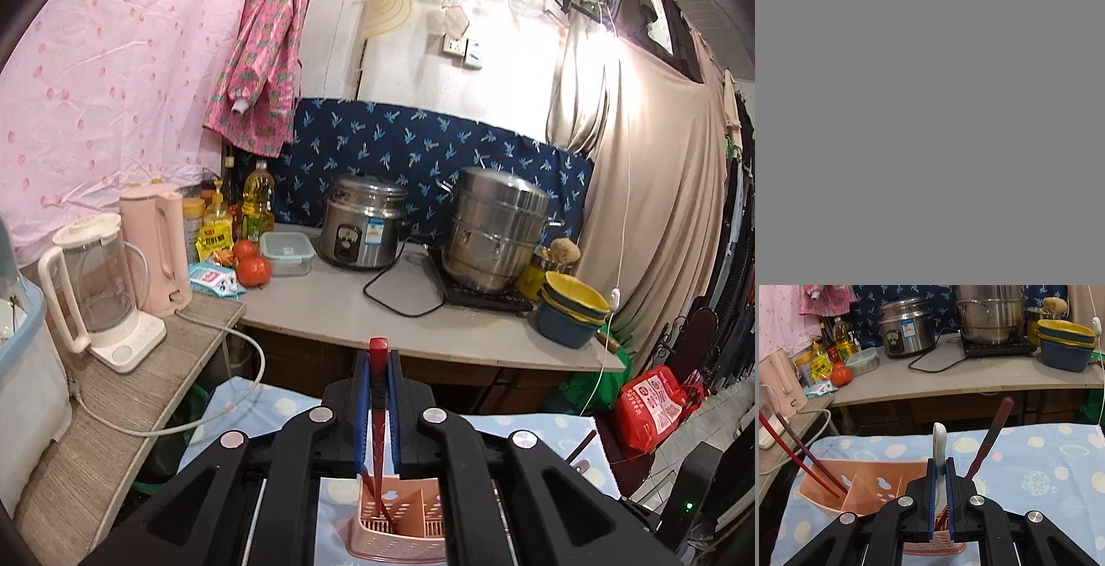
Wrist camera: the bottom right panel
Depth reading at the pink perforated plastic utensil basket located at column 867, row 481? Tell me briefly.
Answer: Roughly 221 millimetres.
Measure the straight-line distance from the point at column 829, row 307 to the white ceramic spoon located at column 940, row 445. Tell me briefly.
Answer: Best guess: 1157 millimetres.
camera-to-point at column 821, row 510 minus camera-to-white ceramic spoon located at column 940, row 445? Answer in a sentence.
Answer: My estimate is 58 millimetres.
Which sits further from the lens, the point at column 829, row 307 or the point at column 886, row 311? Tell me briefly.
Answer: Probably the point at column 829, row 307.
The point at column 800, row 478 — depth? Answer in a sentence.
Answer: Its depth is about 391 millimetres.
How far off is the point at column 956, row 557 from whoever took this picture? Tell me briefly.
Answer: Maybe 215 millimetres.
